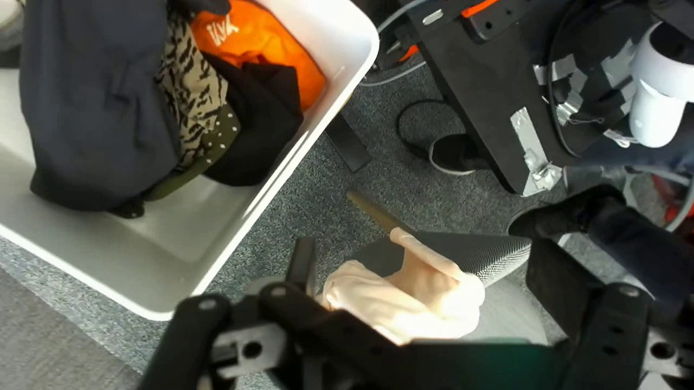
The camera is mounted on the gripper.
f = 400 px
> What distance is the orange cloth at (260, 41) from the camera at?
0.415 m.
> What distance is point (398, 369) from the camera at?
0.077 m.
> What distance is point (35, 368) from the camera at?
0.996 m.
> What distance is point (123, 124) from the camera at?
0.309 m.
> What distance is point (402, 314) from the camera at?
0.336 m.
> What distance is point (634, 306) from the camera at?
0.107 m.
